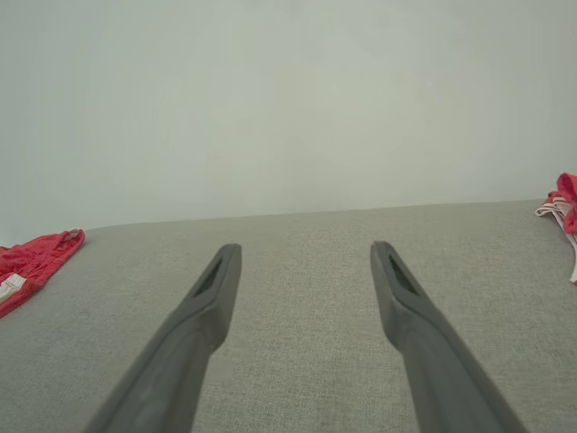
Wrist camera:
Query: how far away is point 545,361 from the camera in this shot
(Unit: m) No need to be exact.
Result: about 0.18 meters
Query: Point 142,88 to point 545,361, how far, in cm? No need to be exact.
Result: about 77 centimeters
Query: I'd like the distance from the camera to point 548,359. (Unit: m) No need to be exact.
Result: about 0.18 meters
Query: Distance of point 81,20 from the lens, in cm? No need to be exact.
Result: about 67 centimeters
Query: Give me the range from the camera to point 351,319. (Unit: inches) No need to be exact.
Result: about 10 inches
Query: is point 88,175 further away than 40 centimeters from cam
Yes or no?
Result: yes
